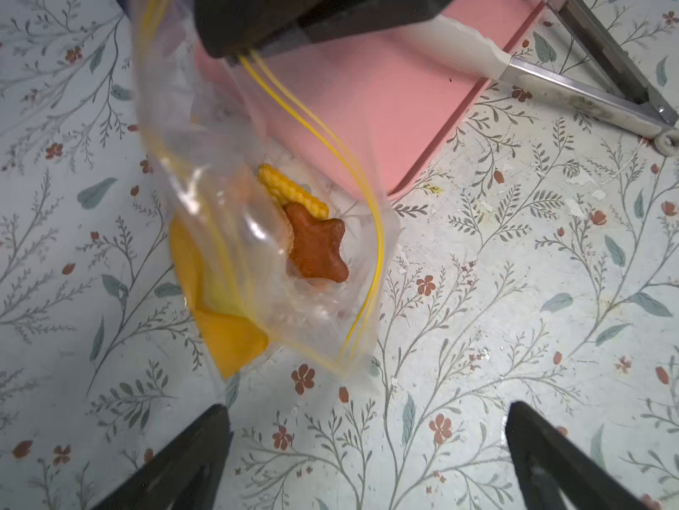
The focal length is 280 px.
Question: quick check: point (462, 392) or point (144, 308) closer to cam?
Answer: point (462, 392)

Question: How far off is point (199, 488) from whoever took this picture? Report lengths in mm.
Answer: 85 mm

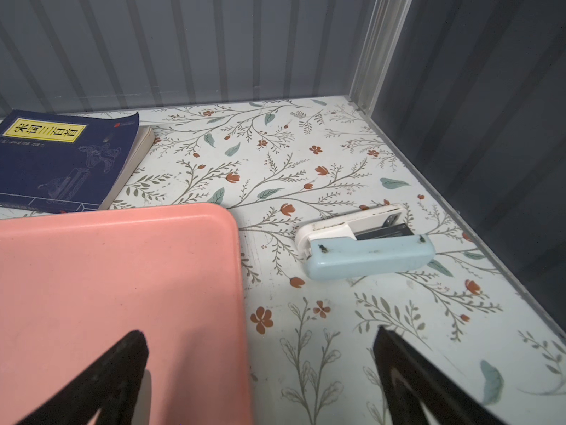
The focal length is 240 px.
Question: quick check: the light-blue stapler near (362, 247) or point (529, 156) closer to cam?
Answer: the light-blue stapler near (362, 247)

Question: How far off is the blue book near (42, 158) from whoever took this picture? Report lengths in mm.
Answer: 240 mm

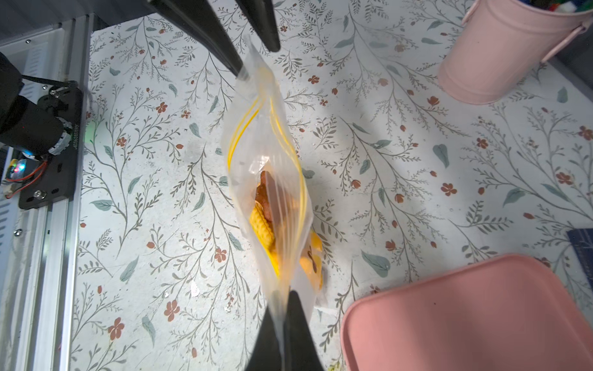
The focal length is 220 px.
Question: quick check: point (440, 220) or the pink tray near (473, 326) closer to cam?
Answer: the pink tray near (473, 326)

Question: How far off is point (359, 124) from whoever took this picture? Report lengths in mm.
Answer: 311 mm

